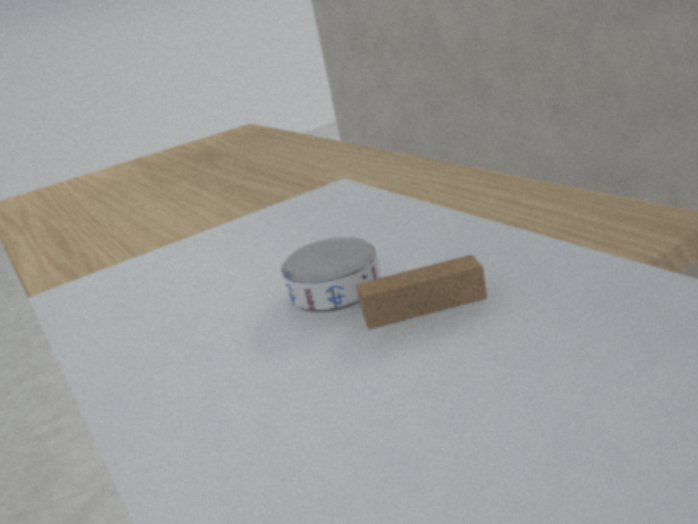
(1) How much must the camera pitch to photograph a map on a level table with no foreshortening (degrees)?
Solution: 66
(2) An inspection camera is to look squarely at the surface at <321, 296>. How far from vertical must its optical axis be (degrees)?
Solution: 90
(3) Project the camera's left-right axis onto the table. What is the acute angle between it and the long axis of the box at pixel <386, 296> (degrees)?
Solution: 9
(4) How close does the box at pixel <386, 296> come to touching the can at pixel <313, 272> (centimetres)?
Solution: 1.7
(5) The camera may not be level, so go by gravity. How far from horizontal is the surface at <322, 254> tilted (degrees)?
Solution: 0
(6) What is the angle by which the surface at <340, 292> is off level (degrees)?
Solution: 90
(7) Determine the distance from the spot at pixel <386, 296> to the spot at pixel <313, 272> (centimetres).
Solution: 7.5
